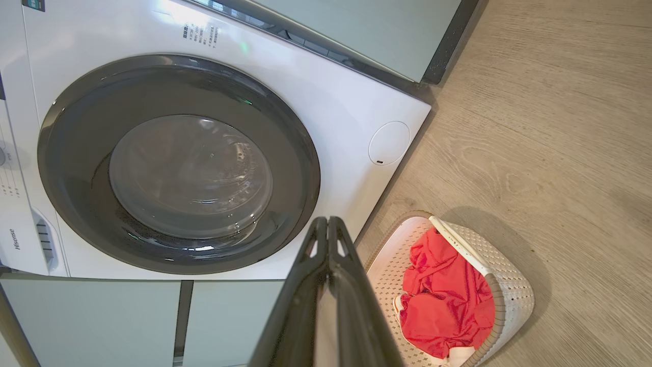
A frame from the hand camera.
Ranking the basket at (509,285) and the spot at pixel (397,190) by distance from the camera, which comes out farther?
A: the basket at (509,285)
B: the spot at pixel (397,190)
B
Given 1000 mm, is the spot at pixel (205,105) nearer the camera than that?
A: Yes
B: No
A
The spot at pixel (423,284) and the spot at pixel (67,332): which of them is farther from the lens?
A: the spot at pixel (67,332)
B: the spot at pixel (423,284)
A
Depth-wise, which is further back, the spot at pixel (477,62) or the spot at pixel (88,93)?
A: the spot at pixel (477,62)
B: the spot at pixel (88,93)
A
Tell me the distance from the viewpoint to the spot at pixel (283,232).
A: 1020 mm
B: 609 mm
B
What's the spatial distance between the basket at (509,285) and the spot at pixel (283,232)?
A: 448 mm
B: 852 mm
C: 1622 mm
A
